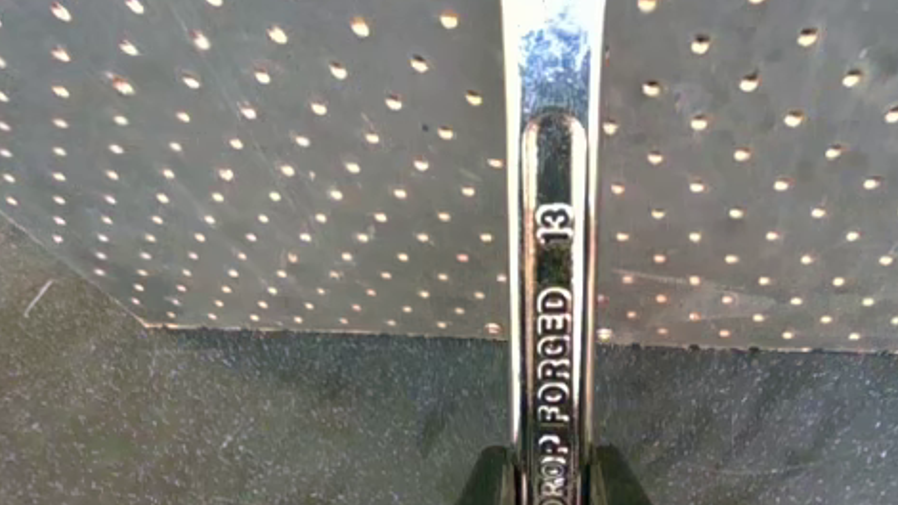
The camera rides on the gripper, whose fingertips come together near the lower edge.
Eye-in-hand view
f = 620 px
wrist-cam vertical offset from the tool axis to the pegboard at pixel (218, 77): up by 0.040 m
left or right from the gripper to the pegboard at pixel (218, 77): left
the pegboard at pixel (218, 77) camera depth: 0.193 m
